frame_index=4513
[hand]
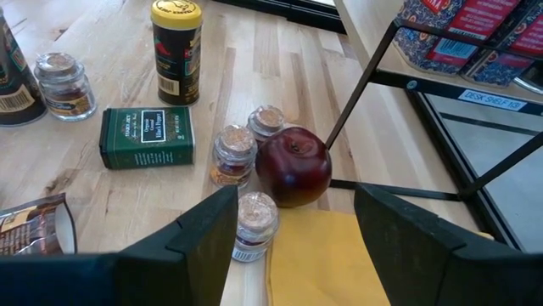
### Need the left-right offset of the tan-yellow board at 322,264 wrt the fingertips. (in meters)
0.035 right

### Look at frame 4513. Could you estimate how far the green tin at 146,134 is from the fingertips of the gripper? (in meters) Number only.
0.196

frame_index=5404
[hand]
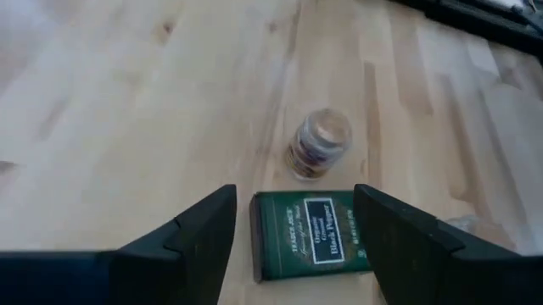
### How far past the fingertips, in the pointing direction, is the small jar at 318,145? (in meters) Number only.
0.092

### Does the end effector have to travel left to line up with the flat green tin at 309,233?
no

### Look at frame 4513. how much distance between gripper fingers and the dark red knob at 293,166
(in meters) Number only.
0.117

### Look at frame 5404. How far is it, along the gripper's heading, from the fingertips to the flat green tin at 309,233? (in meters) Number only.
0.054

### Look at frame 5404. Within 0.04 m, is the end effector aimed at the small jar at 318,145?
yes

